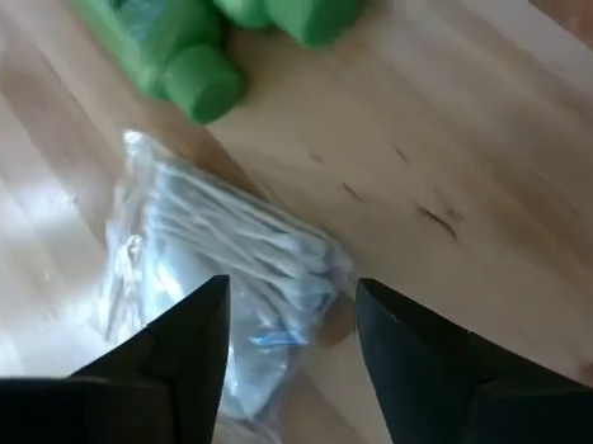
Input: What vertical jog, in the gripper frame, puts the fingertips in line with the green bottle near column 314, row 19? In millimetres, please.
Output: Up by 71 mm
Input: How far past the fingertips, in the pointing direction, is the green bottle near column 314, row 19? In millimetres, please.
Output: About 20 mm
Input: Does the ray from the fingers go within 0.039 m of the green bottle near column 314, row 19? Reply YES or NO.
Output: NO
